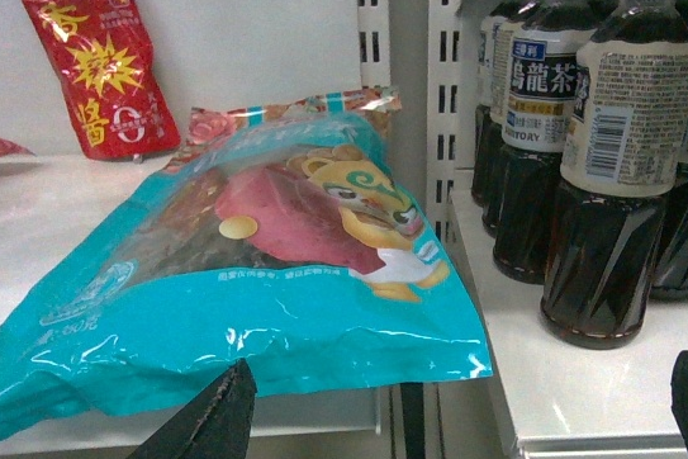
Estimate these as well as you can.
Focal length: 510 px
What distance is the teal snack bag from the robot's fingertips? I need it in cm. Answer in JSON.
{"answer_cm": 15}
I want to know the distance between the gripper fingertips and the oolong tea bottles. I need it in cm. Answer in JSON.
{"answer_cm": 20}
